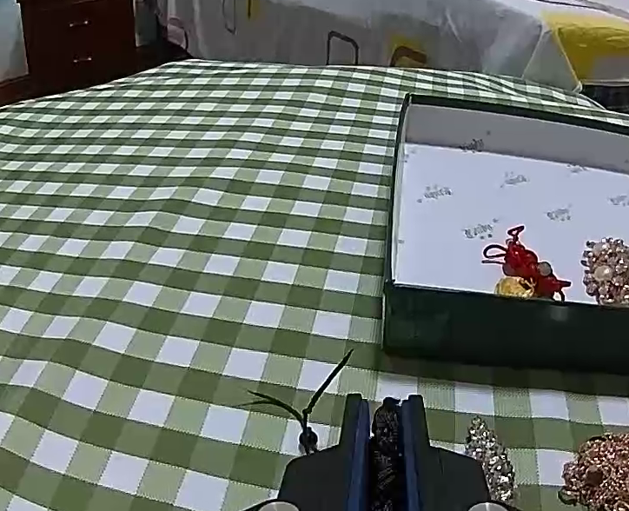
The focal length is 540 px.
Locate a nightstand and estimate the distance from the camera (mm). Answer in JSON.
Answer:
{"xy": [77, 16], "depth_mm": 1746}

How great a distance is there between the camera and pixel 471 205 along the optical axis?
0.966 feet

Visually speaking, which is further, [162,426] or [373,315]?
[373,315]

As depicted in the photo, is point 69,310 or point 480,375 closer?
point 480,375

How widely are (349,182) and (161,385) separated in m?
0.174

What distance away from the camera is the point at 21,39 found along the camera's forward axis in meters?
1.968

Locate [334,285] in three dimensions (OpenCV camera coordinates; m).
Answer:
(0.009, 0.013, 0.238)

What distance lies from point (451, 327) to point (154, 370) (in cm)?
11.4

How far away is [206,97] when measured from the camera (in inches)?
17.33

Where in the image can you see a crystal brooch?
(494, 459)

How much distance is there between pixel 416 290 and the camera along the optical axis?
0.593 feet

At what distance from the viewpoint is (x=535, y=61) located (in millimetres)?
538

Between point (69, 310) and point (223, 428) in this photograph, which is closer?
point (223, 428)

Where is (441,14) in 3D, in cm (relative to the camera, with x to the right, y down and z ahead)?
(16.1, -32.3, 64.9)

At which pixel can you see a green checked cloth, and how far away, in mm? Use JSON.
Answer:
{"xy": [82, 259], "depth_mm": 256}

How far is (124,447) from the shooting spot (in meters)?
0.168

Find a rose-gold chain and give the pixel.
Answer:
[620,476]

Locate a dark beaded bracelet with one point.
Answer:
[383, 485]

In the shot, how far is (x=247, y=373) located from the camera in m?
0.197

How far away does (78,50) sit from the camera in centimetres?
182.2

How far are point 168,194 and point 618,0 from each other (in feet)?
3.514

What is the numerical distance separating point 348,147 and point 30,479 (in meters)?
0.280
